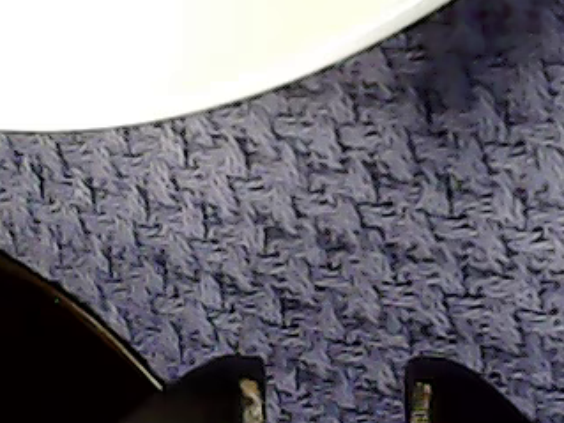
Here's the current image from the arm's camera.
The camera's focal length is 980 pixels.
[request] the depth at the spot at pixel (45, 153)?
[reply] 14.9cm
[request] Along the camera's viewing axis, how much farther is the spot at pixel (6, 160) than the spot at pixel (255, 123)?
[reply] 2.2cm
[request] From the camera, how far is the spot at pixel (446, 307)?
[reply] 12.6cm
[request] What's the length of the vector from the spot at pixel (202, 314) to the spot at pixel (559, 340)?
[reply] 5.5cm
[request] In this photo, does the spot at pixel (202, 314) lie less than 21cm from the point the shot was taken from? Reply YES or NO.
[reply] YES
